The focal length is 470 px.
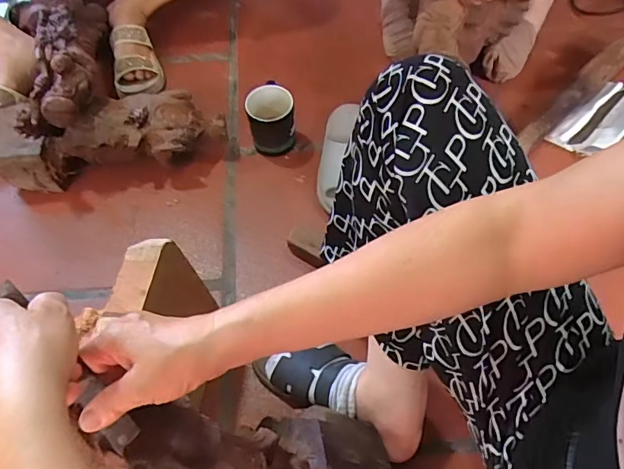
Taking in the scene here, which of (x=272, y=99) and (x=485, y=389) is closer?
(x=485, y=389)

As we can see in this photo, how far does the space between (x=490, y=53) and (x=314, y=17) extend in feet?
1.38

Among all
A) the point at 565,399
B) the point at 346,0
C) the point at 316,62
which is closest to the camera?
the point at 565,399

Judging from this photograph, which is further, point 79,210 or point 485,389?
point 79,210

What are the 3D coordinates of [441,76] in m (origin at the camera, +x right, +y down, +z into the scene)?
(0.113, -0.138, 0.410)

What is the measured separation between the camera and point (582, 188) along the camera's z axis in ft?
0.85

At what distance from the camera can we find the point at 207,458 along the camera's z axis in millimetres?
380

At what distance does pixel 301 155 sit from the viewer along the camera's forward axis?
845 mm

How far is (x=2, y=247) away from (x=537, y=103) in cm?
99.2

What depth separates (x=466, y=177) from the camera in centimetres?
39.4

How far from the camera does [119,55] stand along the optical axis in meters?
0.89

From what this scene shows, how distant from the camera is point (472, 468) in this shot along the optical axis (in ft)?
1.95

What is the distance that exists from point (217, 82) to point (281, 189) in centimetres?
31.3

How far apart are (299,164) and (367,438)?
0.48m

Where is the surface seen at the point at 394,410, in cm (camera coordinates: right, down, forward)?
(9.0, 19.3, 51.5)

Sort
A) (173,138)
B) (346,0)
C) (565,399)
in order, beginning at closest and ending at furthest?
(565,399), (173,138), (346,0)

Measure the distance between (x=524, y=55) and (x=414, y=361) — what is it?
75.4 cm

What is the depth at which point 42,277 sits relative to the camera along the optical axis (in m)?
0.74

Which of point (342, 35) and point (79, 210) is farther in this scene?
point (342, 35)

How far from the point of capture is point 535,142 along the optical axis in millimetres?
823

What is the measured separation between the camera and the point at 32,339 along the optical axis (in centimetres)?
25.6

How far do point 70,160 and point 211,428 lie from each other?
563 millimetres

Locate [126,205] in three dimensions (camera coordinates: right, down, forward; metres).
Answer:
(-0.317, -0.049, 0.805)
